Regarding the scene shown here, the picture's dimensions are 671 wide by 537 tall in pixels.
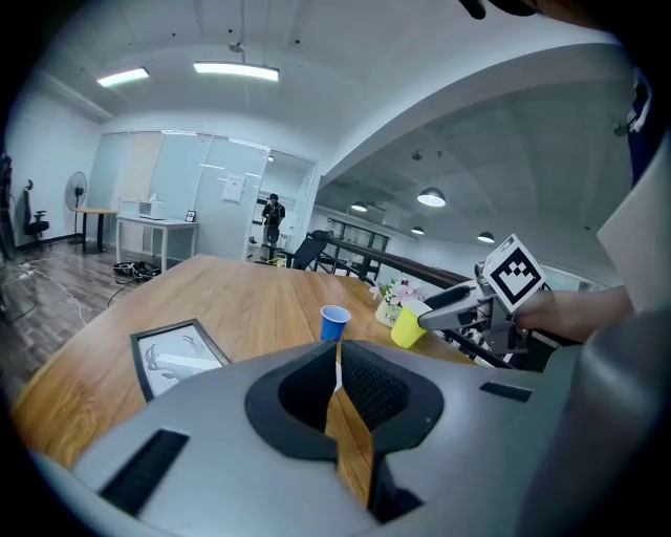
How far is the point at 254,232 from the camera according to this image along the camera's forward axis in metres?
4.006

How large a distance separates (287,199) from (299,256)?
250.4 cm

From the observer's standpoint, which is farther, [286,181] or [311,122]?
[286,181]

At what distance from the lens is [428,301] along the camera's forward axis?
0.949 ft

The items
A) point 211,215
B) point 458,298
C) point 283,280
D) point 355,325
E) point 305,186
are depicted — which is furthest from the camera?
point 305,186

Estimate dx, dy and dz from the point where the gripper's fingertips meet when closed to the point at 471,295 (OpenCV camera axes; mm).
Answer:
(193, -9, 79)

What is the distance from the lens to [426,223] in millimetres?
5407

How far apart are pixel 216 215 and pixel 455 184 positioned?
5378 millimetres

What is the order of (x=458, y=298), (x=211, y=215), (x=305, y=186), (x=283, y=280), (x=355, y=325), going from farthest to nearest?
(x=305, y=186)
(x=211, y=215)
(x=283, y=280)
(x=355, y=325)
(x=458, y=298)

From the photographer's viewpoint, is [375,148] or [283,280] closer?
[283,280]

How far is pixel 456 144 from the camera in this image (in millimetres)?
2055

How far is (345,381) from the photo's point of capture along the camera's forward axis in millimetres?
97

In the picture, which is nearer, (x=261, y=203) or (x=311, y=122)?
(x=311, y=122)

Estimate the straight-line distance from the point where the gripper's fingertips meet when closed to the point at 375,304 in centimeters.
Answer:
63.4

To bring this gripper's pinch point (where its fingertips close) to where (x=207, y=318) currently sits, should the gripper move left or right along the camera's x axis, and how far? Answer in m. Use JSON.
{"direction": "left", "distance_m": 0.319}

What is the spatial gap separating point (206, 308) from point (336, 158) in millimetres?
2915

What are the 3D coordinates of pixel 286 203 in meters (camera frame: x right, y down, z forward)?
(-1.275, -1.625, 3.941)

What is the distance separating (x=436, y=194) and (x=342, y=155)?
1.752 meters

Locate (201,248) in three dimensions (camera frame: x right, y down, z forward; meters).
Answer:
(-2.451, -0.316, 2.404)

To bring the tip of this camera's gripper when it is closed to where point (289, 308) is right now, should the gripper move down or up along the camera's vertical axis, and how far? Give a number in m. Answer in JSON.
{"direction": "down", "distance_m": 0.086}

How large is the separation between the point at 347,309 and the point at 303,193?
324.3 cm

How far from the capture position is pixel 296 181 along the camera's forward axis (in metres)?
3.667

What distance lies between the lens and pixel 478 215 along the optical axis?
3932mm

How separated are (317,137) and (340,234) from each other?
361.9 cm

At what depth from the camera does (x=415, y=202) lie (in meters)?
4.910

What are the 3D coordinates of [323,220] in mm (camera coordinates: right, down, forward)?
(-422, -1641, 5691)

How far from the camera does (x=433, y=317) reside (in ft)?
0.678
